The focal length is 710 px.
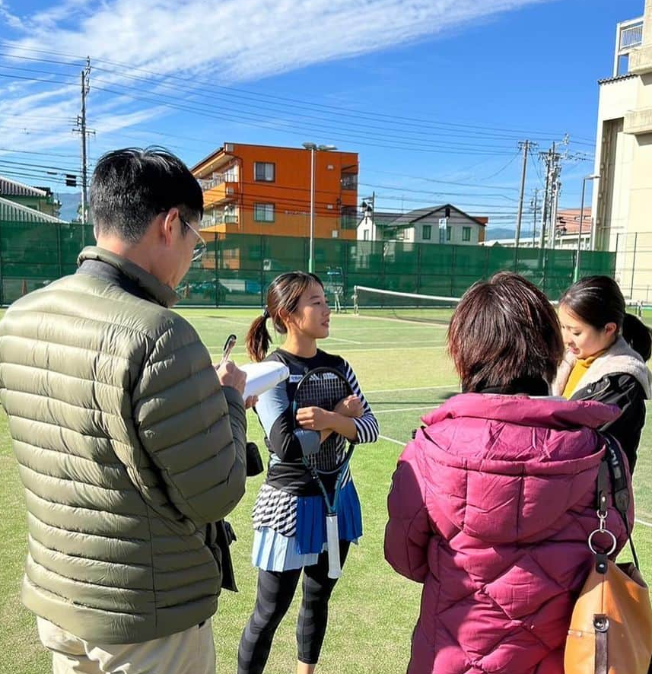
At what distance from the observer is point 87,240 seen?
27.0 m

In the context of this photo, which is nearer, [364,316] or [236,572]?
[236,572]

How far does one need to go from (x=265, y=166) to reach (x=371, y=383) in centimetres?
5109

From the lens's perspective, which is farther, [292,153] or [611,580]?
[292,153]

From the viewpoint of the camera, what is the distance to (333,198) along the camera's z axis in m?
62.1

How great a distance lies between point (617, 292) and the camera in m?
3.01

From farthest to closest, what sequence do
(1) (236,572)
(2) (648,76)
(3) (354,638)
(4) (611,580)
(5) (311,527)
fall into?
(2) (648,76), (1) (236,572), (3) (354,638), (5) (311,527), (4) (611,580)

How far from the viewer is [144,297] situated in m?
1.69

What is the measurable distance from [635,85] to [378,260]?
29451 millimetres

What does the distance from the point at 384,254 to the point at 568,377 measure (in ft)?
98.2

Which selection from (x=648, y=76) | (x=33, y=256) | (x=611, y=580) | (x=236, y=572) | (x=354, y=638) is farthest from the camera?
(x=648, y=76)

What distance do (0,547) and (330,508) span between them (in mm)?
2714

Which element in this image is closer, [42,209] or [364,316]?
[364,316]

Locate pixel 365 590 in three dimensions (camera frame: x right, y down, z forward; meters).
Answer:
(0.23, 1.44, 4.03)

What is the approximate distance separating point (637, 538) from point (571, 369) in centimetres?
212

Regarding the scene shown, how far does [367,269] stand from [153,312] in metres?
31.5

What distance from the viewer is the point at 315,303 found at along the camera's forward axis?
9.90 ft

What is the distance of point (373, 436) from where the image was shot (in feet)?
9.99

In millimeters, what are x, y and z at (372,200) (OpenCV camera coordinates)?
(4726, -13828, 72297)

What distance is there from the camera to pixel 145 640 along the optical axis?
167 cm

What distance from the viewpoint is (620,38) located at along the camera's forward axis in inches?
2455

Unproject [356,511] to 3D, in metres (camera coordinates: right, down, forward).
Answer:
(0.13, 0.74, 2.99)

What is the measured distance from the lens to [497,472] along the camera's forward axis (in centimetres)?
154
